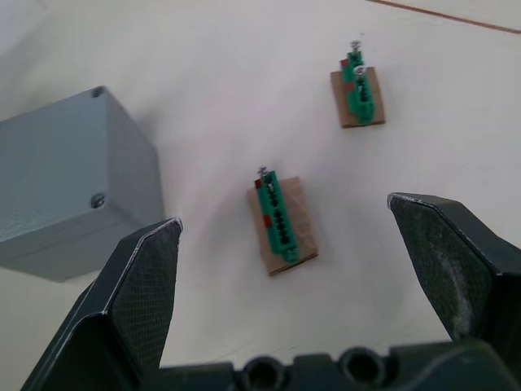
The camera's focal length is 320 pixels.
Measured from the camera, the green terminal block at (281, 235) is 5.8 inches away.
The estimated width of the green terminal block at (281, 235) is 0.5 inches.
